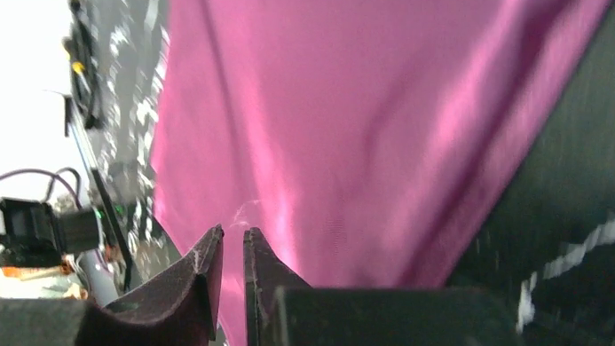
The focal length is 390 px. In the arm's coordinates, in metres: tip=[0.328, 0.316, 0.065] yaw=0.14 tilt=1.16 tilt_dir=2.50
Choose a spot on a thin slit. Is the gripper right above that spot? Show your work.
Thin slit: at (242, 209)
Where the gripper would land: (314, 219)
Error right in the picture ≈ -0.064 m
Error up in the picture ≈ -0.008 m, ignoring height (the point only appears above the landing spot because of the viewpoint)
Picture right, in the arm's axes = (cos(yaw), sin(yaw)) = (cos(0.14), sin(0.14)) = (0.990, 0.140)
Picture up, in the arm's axes = (-sin(yaw), cos(yaw)) = (-0.140, 0.990)
Move = error right * picture right + error up * picture up = -0.064 * (0.990, 0.140) + (-0.008) * (-0.140, 0.990) = (-0.062, -0.017) m
Goal = tip + move = (0.328, 0.316) + (-0.062, -0.017) = (0.266, 0.299) m
Length of the move = sqrt((-0.062)^2 + (-0.017)^2) = 0.064 m
Lined up (within 0.02 m)? 0.064 >= 0.02, so no
